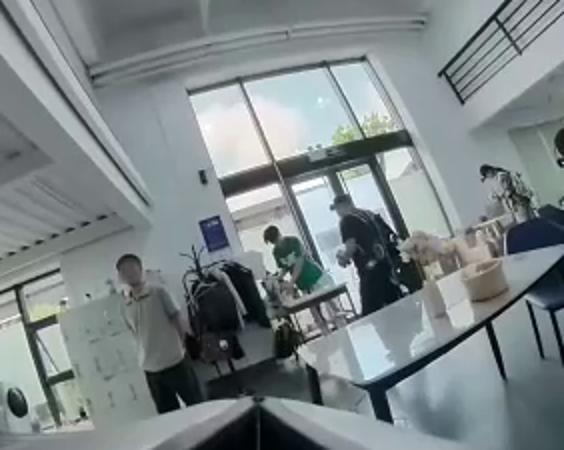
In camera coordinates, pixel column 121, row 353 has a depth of 10 ft.
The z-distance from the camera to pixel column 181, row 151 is 14 ft.
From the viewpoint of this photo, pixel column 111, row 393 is 10 ft away.
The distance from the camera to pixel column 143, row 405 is 10 ft.
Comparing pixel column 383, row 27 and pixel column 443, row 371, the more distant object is pixel column 383, row 27.
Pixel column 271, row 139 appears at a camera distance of 16 ft.
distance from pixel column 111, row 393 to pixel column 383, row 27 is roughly 25 ft
